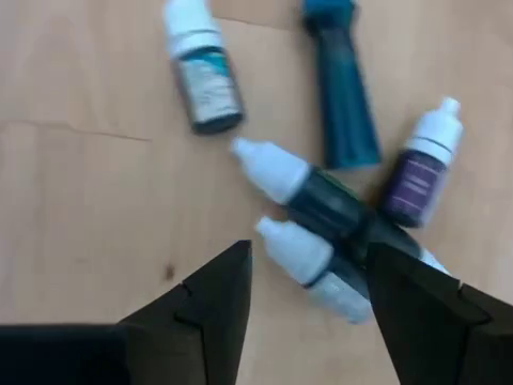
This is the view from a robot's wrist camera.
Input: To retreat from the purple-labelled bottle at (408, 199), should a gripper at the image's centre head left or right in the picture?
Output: Left
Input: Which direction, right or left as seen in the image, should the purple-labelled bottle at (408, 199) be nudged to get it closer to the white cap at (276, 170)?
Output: Left
